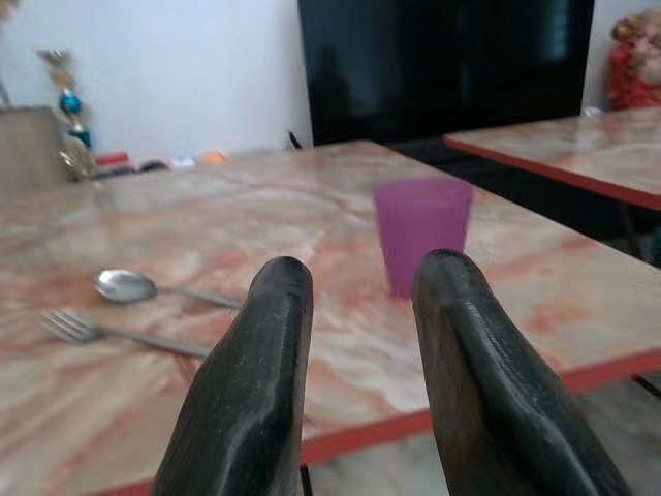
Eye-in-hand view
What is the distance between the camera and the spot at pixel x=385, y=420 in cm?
about 23.6 cm
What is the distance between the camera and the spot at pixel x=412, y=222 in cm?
about 30.6 cm
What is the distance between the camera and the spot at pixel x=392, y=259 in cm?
about 33.2 cm
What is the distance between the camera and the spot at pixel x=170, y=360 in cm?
about 30.2 cm
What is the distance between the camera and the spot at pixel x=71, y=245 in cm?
about 55.7 cm
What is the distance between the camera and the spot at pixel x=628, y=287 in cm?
about 33.7 cm
